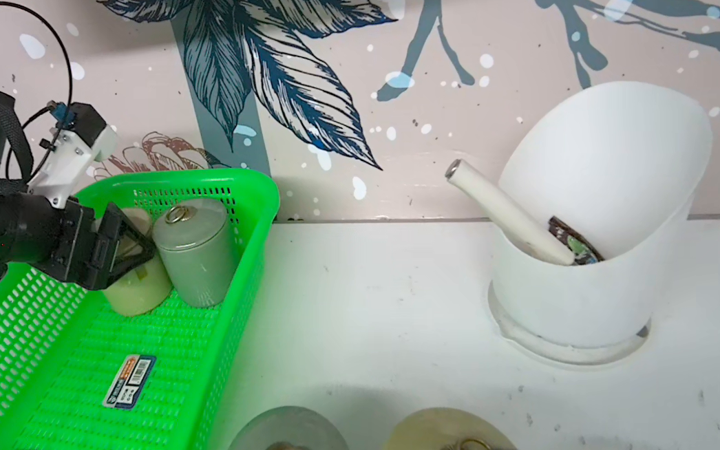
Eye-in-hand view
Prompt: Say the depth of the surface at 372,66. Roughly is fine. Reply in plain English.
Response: Roughly 21 inches from the viewpoint.

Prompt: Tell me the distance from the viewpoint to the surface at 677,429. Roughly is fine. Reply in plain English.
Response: Its depth is about 15 inches.

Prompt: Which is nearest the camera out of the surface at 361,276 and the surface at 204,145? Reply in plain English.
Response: Looks like the surface at 361,276.

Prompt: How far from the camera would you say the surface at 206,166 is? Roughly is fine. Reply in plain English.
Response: I'd estimate 24 inches.

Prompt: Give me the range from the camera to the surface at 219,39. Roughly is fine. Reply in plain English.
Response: I'd estimate 20 inches.

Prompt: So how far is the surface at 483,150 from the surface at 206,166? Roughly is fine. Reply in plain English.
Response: Roughly 14 inches in a straight line.

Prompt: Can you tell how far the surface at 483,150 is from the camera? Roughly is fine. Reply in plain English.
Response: 23 inches, roughly.

